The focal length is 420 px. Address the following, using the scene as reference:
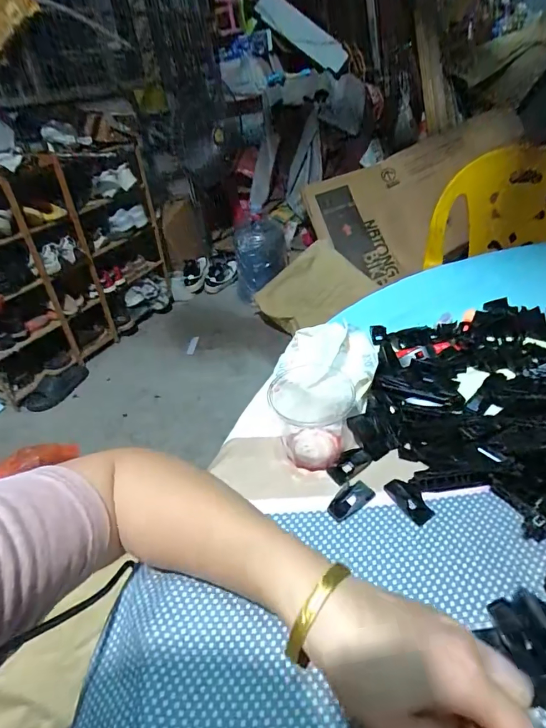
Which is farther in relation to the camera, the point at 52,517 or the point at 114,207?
the point at 114,207

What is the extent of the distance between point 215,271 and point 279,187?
678mm

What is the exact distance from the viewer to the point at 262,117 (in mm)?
2492

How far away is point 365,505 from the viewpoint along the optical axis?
1.117 feet

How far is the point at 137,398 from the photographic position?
194.9cm

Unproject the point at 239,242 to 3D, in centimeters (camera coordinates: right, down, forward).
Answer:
(-17.3, -63.6, 219.2)

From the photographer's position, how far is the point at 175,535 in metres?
0.291

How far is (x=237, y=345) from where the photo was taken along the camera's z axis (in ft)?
6.793

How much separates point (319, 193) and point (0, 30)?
1402 mm

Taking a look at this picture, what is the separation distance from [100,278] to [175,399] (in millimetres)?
724

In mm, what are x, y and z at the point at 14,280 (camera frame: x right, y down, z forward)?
(-1060, -343, 1714)

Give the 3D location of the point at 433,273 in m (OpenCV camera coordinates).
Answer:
(0.258, -0.145, 0.670)

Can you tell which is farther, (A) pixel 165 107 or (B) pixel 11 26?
(A) pixel 165 107

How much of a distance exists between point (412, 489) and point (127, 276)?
214.7 centimetres

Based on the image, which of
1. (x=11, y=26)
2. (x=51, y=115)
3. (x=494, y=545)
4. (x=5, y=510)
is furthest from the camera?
(x=51, y=115)

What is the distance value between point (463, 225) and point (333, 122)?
4.682 feet

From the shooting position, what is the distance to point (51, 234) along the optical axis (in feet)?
5.693

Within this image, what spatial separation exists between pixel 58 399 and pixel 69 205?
34.20 inches

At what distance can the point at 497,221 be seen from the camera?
1.479 m

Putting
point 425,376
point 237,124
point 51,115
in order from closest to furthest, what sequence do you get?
1. point 425,376
2. point 51,115
3. point 237,124

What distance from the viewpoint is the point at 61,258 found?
1.843 metres

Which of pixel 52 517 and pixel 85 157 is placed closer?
pixel 52 517

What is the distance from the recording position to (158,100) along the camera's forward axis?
2347mm
